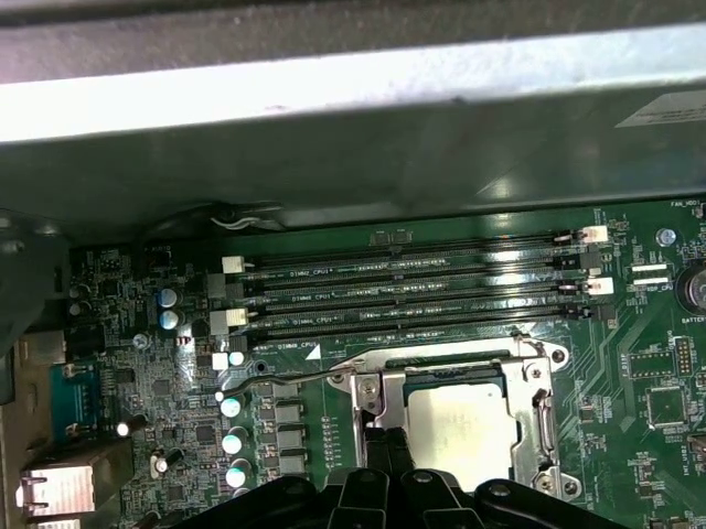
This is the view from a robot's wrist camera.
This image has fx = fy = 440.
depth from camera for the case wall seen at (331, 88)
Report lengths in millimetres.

38

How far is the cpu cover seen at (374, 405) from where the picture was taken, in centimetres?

18.0

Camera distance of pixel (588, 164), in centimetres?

12.2

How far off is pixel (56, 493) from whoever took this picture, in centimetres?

15.4

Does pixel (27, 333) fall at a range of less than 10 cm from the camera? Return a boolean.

False

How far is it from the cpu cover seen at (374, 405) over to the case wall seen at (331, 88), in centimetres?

15.9

